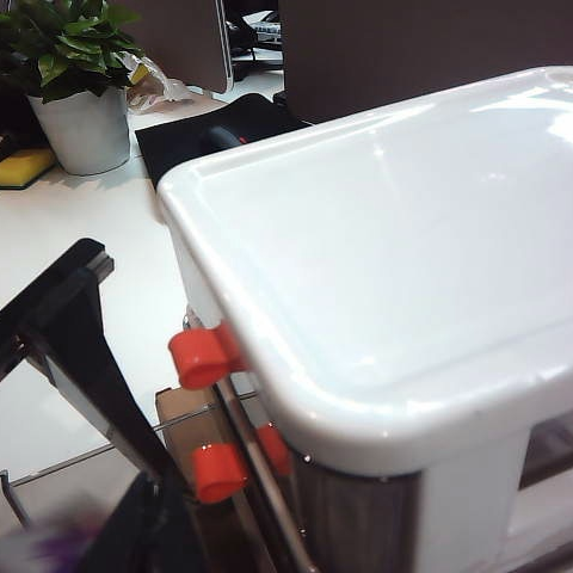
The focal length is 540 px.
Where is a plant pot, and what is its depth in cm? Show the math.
Pixel: (84, 125)
Edge pixels: (47, 137), (127, 128)
Span in pixels = √((127 - 47)² + (137 - 128)²) = 81 px
Physical span ≈ 12.7 cm
Distance from the camera = focal length × physical span / span in pixels = 540 × 12.7 / 81 = 84.7 cm
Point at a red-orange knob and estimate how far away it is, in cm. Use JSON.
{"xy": [219, 466], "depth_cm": 17.8}
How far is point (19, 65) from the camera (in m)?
0.777
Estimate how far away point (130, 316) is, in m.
0.546
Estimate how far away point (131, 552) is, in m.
0.080
